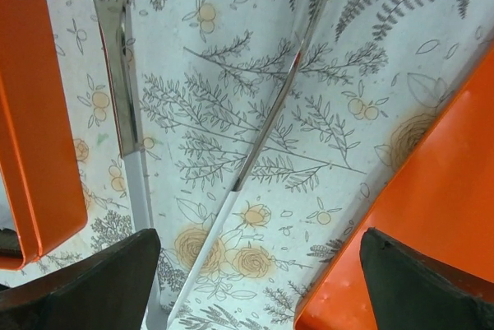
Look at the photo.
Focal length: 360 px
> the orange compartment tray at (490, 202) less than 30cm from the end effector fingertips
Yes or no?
Yes
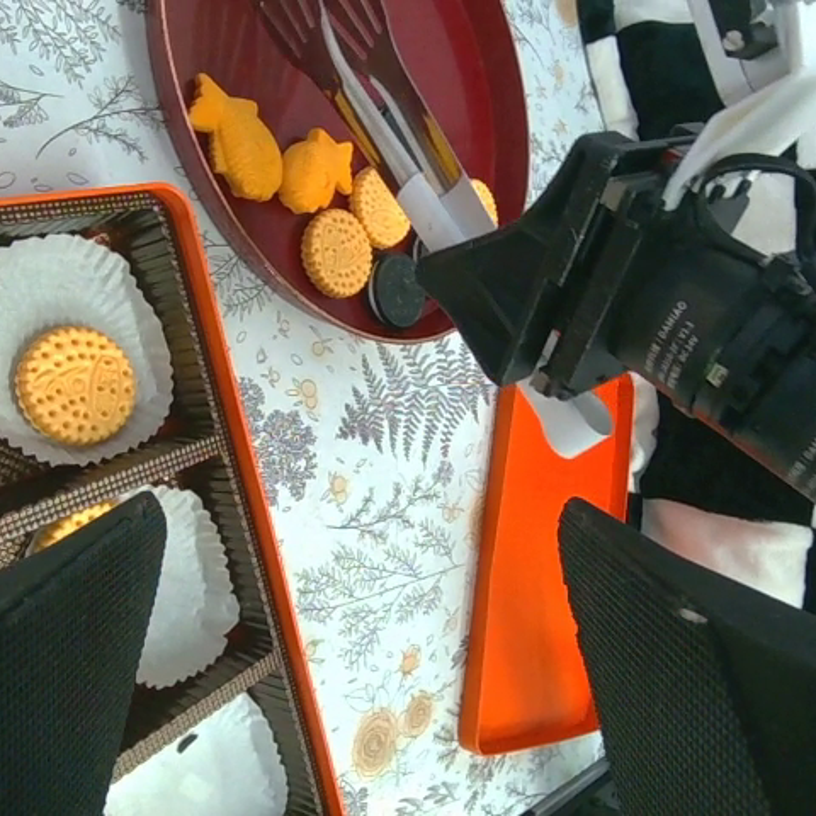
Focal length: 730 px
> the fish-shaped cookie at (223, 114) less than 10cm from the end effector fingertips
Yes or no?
No
